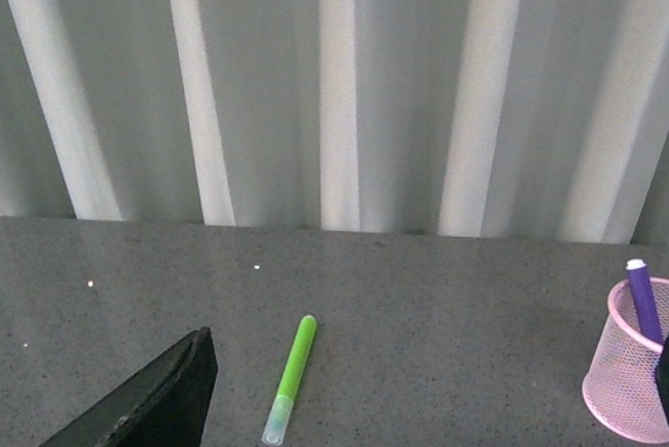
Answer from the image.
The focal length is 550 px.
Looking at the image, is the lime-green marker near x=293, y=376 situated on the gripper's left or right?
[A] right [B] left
[B] left

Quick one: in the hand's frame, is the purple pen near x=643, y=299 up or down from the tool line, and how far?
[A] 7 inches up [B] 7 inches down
[B] 7 inches down

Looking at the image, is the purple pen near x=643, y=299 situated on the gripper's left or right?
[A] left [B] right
[B] right

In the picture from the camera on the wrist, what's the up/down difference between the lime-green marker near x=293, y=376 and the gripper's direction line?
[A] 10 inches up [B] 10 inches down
[B] 10 inches down

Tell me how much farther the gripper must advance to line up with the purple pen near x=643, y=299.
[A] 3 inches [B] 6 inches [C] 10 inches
[C] 10 inches

